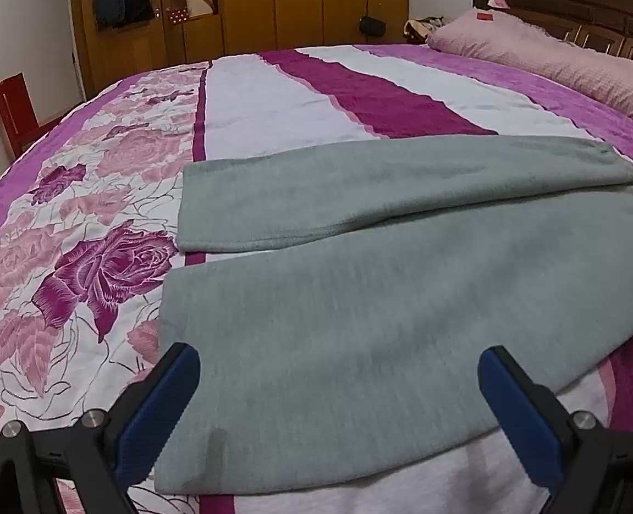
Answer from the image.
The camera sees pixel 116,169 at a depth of 351 millimeters.
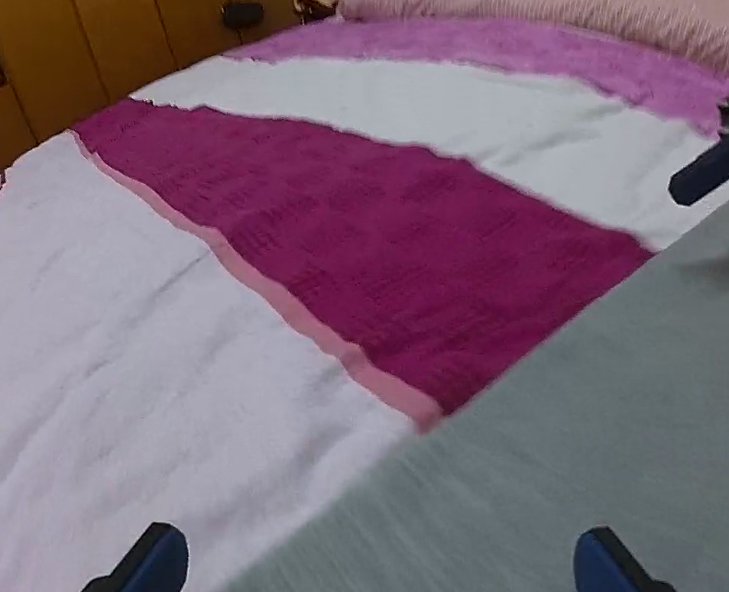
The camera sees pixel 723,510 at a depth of 114 millimeters.
